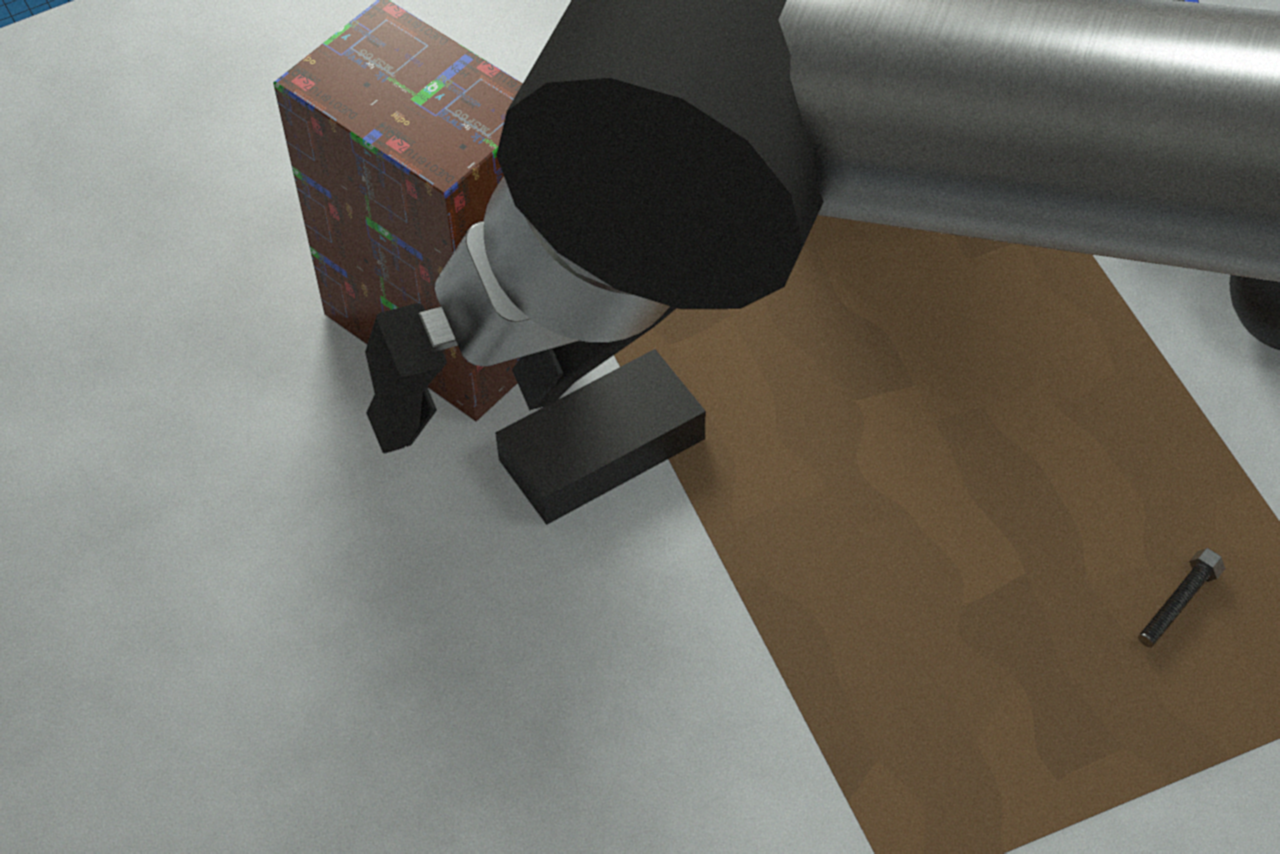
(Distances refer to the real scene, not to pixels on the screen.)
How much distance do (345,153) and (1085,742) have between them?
0.399 m

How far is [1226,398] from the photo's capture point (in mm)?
1036

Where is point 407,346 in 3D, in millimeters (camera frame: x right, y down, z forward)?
(-77, -27, 740)

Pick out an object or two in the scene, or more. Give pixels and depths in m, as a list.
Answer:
- bolt (1199, 574): 0.971 m

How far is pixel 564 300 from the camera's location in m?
0.691

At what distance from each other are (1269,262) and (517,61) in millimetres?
665

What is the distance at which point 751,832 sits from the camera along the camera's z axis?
0.916 m

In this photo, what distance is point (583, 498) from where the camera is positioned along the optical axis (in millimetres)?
1004

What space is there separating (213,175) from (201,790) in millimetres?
344

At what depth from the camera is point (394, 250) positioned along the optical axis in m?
0.972

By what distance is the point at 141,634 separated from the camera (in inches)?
38.39

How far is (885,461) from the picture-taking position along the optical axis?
1.019 meters

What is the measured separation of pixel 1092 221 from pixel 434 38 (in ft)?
1.476

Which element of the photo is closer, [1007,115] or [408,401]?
[1007,115]

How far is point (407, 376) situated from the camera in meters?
0.736

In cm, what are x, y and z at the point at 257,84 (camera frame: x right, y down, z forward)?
(-20.0, -17.9, 116.4)

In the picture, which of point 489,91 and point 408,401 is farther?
point 489,91

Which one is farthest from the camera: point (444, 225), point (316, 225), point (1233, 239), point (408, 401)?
point (316, 225)
